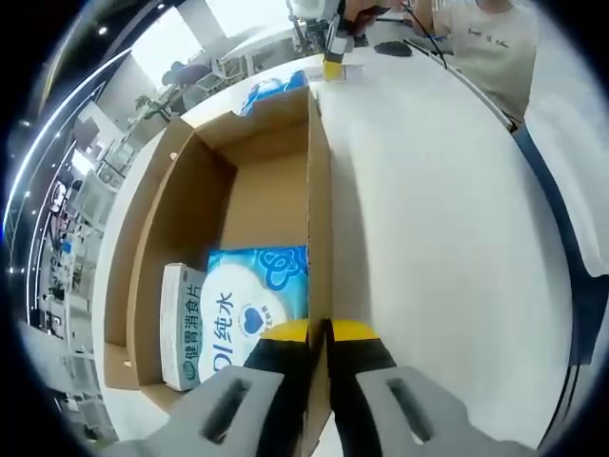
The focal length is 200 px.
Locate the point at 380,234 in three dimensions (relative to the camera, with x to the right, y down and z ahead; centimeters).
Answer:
(5.9, 0.0, 17.4)

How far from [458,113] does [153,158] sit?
1.561 feet

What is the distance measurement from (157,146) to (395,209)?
0.33 metres

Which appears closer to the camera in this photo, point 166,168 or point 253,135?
point 253,135

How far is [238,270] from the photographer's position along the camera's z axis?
0.424 feet

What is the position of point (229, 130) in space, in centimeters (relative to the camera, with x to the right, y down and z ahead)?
(-9.9, -12.1, 19.9)

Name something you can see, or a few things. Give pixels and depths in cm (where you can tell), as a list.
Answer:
- wipes pack (249, 310): 11.5 cm
- open shoe box (319, 218)
- small carton (183, 326): 13.2 cm

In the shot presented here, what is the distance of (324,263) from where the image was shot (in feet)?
0.45

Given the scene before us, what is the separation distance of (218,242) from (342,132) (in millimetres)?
208

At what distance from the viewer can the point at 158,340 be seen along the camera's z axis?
0.409 ft

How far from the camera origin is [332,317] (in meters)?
0.16

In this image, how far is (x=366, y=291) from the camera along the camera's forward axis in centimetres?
15.9

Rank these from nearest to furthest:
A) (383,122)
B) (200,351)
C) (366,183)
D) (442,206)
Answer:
(200,351) < (442,206) < (366,183) < (383,122)

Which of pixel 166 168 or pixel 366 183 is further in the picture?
pixel 166 168

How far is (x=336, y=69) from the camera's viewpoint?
24.7cm

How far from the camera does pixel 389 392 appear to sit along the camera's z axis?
0.05 m

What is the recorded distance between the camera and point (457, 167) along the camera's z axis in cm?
17.4

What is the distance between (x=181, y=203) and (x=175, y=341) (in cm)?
13.7
